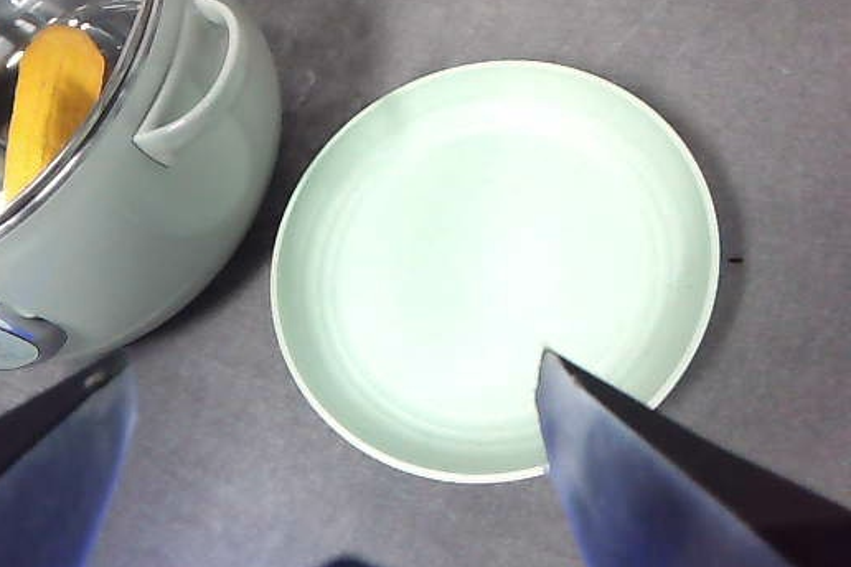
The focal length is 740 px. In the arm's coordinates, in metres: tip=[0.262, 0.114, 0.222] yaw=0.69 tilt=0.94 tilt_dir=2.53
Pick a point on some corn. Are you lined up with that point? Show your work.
Corn: pixel (56, 106)
Going straight down, the gripper lands at: (506, 530)
Offset right in the image ≈ -0.201 m
Offset up in the image ≈ 0.204 m
Image right, in the arm's axes = (cos(yaw), sin(yaw)) = (cos(0.69), sin(0.69)) = (0.771, 0.637)
Image up, in the arm's axes = (-sin(yaw), cos(yaw)) = (-0.637, 0.771)
Move = offset right × image right + offset up × image up = -0.201 × (0.771, 0.637) + 0.204 × (-0.637, 0.771) = (-0.285, 0.029) m
Target = tip + move = (0.262, 0.114) + (-0.285, 0.029) = (-0.023, 0.143) m
Length of the move = √((-0.285)² + 0.029²) = 0.286 m
Lined up (within 0.02 m)? 0.286 ≥ 0.02, so no
